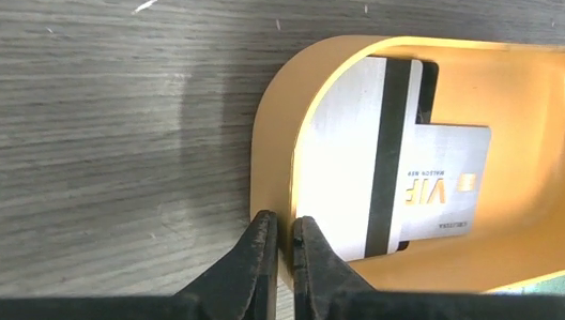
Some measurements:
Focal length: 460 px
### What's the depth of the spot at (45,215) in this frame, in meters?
Approx. 0.136 m.

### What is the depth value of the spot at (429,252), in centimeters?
Approx. 21.3 cm.

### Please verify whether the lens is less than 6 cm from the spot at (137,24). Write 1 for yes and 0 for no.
0

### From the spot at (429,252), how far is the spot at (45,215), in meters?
Approx. 0.160 m.

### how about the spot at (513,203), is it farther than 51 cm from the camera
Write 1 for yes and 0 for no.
0

